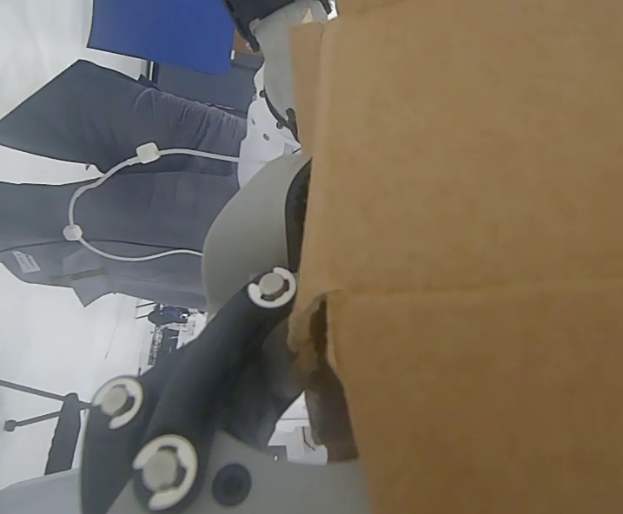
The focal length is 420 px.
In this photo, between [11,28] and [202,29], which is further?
[202,29]

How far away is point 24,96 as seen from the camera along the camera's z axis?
0.357 meters

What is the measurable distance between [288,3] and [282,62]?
29mm

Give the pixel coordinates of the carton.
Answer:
(566, 259)

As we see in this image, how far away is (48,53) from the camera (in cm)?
38.4

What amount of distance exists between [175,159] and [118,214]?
0.500ft

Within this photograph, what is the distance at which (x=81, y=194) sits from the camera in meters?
0.767

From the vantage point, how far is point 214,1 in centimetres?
55.6

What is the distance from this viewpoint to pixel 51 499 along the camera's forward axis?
1.332 feet

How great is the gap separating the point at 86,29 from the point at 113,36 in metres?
0.053

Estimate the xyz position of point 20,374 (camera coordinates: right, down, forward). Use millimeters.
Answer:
(-1525, 617, 2264)

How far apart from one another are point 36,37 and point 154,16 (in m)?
0.233

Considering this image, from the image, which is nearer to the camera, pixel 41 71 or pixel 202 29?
pixel 41 71

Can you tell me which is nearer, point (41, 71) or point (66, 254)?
point (41, 71)

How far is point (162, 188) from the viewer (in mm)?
793

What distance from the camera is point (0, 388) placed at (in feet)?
6.733

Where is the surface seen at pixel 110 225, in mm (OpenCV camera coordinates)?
(-370, -58, 771)

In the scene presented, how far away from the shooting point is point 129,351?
451.2 cm
